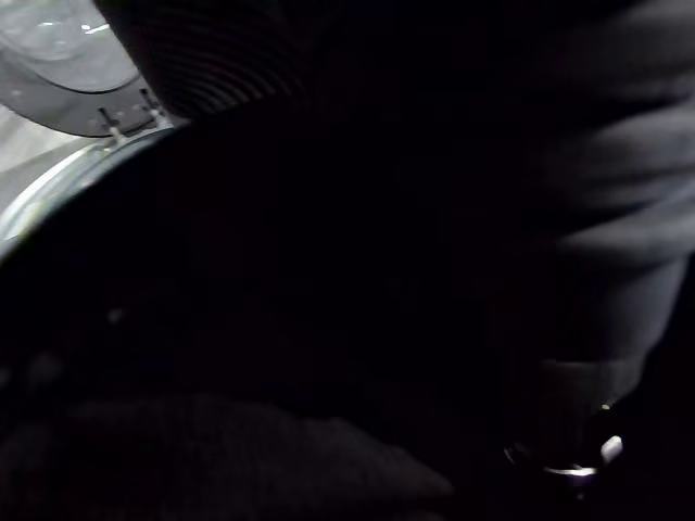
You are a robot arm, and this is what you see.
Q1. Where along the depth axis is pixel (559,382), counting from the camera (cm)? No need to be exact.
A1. 10 cm

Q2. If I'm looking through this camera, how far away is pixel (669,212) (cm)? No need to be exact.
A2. 8 cm

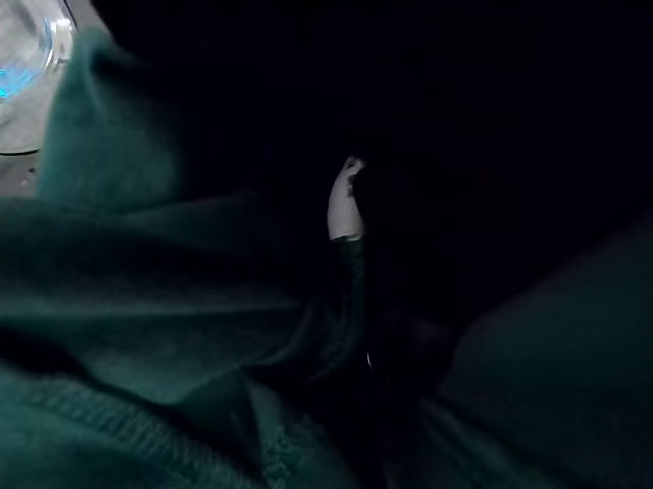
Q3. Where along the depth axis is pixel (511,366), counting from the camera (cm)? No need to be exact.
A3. 7 cm

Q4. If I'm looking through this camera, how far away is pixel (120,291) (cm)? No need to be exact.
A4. 6 cm

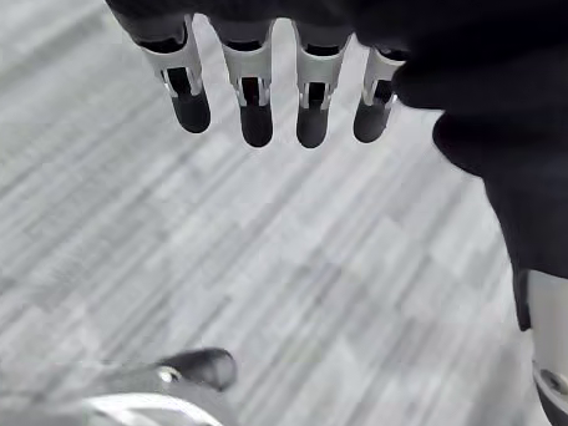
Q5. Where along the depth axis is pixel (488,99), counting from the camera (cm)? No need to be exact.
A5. 8 cm

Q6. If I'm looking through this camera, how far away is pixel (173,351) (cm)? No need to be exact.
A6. 56 cm

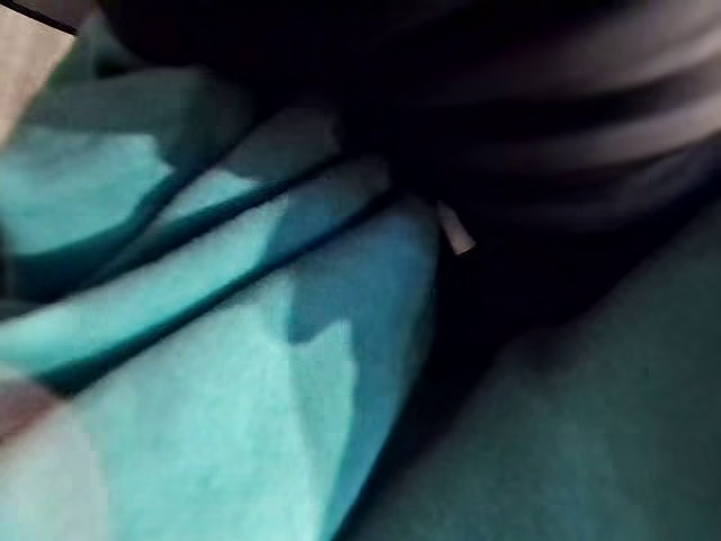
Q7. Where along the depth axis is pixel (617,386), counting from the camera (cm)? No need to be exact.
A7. 6 cm

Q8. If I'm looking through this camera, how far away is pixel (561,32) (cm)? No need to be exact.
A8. 6 cm

